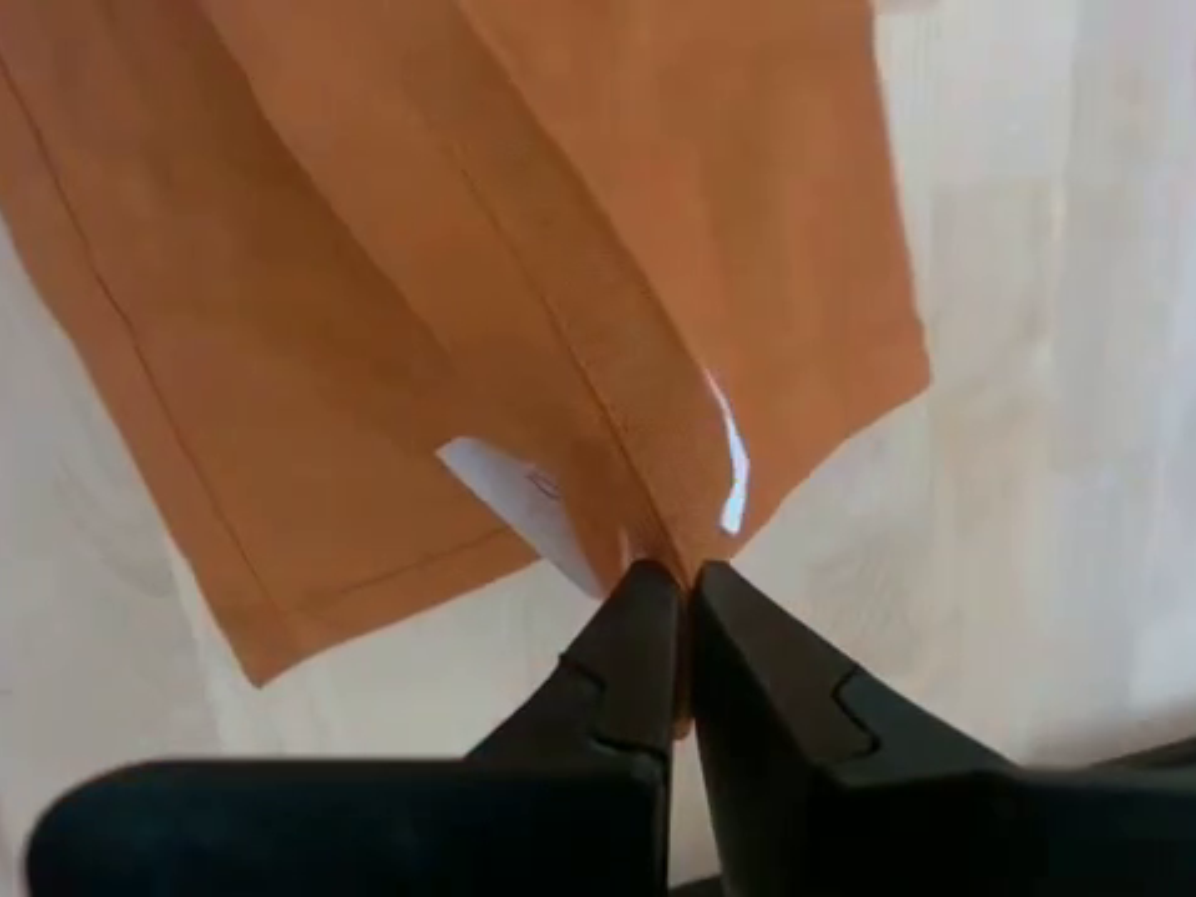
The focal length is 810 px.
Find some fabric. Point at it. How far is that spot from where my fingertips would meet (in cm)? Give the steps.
Where the fingertips would meet: pixel (690, 590), depth ~ 10.9 cm
Fabric: pixel (619, 145), depth ~ 21.2 cm
Ahead = object depth - fingertip depth = 21.2 - 10.9 = 10.3 cm
Right of the fingertips ~ -0.9 cm
Down from the fingertips ~ -9.9 cm
Total distance = sqrt(ahead**2 + right**2 + down**2) = sqrt(10.3**2 + (-0.9)**2 + (-9.9)**2) = 14.3 cm
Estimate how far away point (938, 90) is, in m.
0.234
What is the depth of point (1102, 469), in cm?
28.4
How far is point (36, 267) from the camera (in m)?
0.190
